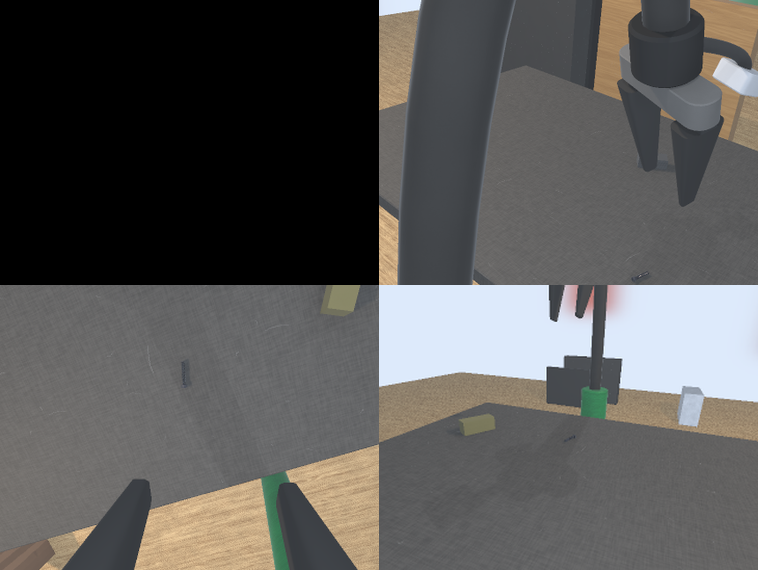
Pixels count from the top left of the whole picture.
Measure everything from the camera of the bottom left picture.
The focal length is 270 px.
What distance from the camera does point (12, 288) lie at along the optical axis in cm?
36.0

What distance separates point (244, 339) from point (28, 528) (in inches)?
16.75

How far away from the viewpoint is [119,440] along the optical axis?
0.375 meters

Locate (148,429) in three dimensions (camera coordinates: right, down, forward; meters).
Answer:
(-0.054, 0.003, 0.364)

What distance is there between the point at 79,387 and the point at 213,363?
0.179 meters

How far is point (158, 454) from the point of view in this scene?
1.210 feet

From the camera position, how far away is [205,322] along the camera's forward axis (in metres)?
0.322

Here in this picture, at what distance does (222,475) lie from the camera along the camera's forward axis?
35.7cm

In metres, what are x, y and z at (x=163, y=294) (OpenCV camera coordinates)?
(-0.028, -0.152, 0.325)

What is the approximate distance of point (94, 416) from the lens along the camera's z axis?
0.375 meters

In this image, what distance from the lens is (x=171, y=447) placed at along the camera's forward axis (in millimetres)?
363

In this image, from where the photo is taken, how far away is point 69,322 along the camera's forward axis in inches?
13.95

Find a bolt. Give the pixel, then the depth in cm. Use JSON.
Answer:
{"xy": [183, 372], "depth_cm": 33.3}
